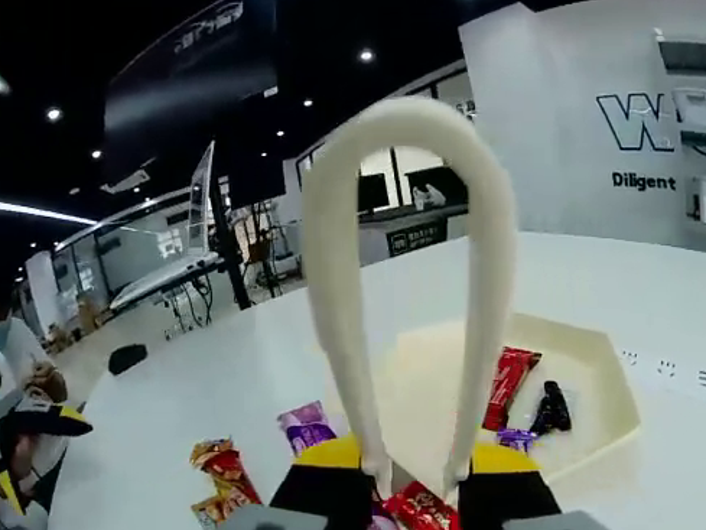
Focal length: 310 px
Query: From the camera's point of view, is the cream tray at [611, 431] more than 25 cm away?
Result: No.
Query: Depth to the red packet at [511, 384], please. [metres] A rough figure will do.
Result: Approx. 0.18 m.
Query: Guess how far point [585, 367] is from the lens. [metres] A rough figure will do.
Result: Approx. 0.18 m.
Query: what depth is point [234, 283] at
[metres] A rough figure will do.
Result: Approx. 0.78 m.
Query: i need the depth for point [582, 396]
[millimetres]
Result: Approx. 158 mm.
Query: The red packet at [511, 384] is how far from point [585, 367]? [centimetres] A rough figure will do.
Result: Approx. 7 cm.
